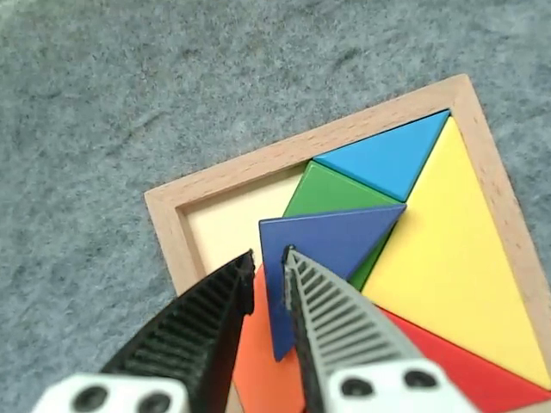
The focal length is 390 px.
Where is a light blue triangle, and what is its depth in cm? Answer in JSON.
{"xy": [386, 160], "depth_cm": 13.1}
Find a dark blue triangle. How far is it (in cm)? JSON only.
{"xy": [326, 245], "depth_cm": 12.7}
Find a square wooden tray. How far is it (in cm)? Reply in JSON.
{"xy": [344, 135], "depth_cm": 13.4}
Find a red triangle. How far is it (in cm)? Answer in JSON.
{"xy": [482, 369], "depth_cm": 12.7}
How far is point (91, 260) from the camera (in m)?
0.155
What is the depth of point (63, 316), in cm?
15.6
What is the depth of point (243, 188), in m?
0.146
